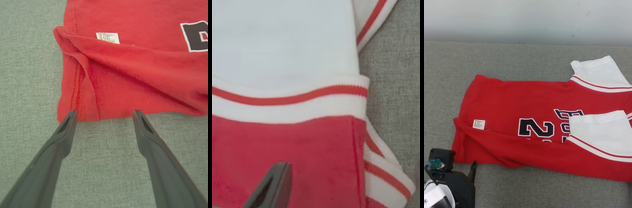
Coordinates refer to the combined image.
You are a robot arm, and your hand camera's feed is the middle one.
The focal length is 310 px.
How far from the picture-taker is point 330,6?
0.154 m

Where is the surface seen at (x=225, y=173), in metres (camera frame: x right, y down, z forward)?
(-0.040, 0.031, 0.143)

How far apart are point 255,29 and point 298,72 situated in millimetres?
40

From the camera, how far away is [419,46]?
146mm

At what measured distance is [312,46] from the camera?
5.82 inches

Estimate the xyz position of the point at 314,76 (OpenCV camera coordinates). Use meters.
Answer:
(0.000, -0.011, 0.139)

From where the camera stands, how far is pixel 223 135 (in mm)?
148

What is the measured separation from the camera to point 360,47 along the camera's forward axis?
15.5 cm

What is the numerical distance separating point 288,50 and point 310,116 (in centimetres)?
4.0

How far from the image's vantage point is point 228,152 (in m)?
0.145

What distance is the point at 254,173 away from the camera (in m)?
0.137

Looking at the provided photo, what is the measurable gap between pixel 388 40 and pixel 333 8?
3.0 centimetres

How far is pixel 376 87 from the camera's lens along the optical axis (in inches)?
5.73

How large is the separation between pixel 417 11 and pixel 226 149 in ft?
0.366

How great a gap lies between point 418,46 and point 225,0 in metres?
0.107

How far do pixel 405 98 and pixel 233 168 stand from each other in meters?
0.082

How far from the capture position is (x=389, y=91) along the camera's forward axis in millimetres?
143

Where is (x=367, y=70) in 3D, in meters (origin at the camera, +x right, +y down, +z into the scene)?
(0.025, -0.015, 0.150)
